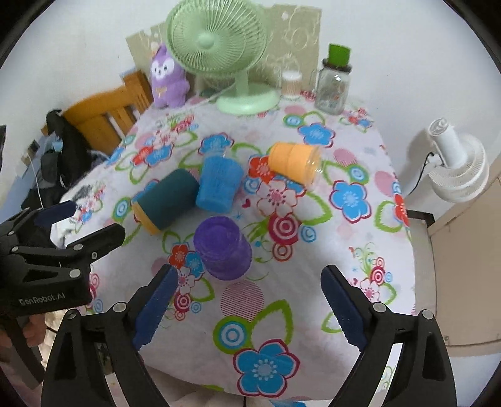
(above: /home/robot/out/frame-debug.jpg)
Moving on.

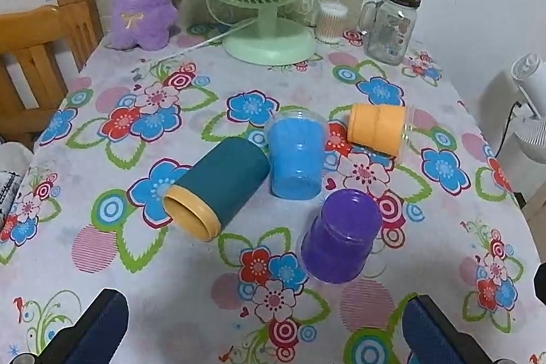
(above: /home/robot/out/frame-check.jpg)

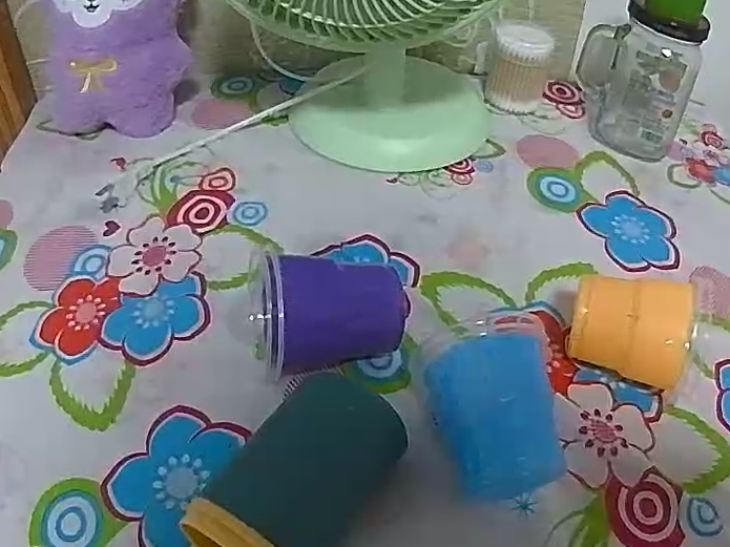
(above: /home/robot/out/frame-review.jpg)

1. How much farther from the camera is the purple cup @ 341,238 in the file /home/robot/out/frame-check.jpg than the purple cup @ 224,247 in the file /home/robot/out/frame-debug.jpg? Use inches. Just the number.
2.5
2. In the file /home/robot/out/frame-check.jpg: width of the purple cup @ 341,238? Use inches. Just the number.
2.2
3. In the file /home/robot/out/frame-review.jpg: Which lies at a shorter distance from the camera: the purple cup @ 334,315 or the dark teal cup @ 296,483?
dark teal cup
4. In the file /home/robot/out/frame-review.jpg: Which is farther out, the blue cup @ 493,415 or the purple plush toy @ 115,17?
purple plush toy
